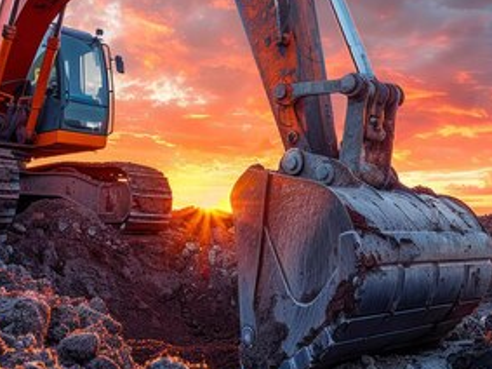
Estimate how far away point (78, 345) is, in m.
2.672
